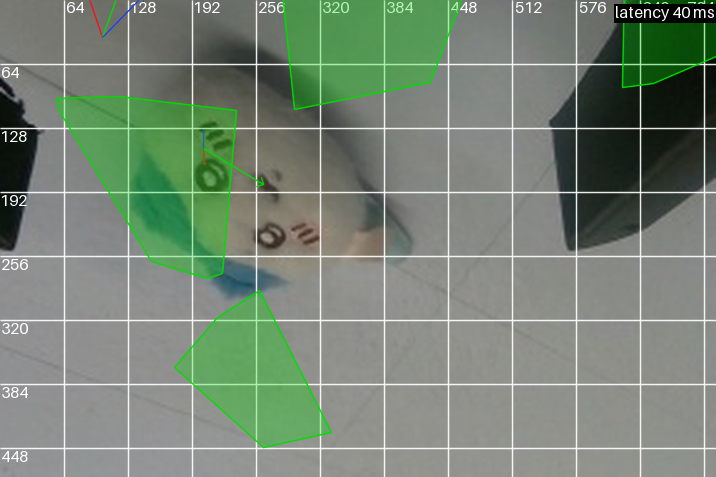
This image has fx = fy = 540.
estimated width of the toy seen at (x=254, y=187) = 6.5 cm
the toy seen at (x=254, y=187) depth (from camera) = 13.6 cm
